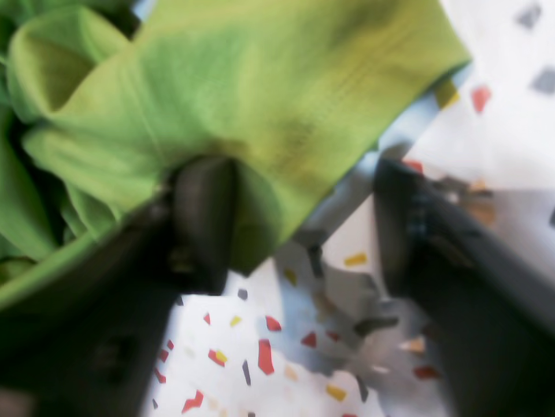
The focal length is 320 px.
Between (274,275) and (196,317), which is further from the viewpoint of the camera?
(196,317)

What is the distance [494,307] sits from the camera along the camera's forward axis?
58 millimetres

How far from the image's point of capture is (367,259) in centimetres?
11.9

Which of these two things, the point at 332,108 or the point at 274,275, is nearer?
the point at 332,108

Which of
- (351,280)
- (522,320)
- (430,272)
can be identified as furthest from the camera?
(351,280)

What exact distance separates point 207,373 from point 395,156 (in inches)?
6.32

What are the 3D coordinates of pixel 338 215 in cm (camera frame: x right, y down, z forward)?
(2.4, 0.3, 12.0)

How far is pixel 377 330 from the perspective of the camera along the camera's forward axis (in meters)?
0.123

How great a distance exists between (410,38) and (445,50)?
0.012 m

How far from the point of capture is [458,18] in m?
0.089

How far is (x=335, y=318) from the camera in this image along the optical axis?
0.133 meters

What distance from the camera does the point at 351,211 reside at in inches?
4.55

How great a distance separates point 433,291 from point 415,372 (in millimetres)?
60

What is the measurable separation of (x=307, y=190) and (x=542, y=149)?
0.070 meters

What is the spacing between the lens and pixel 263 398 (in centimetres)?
16.5

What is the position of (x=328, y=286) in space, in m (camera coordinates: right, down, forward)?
(0.021, 0.033, 0.131)

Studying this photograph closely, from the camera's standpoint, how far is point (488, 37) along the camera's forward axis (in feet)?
0.282
